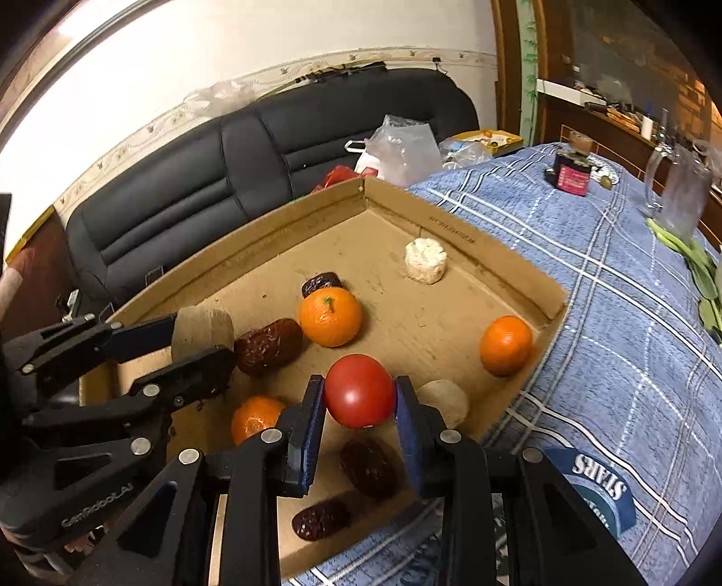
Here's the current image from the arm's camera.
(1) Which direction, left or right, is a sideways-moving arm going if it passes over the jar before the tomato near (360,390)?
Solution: Left.
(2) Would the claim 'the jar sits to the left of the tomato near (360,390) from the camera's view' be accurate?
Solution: No.
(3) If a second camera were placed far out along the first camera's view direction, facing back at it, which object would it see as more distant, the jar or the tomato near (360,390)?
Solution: The tomato.
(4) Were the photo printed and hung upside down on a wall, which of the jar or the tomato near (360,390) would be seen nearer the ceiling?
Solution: The tomato.
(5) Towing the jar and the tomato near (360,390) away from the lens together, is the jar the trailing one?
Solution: No.
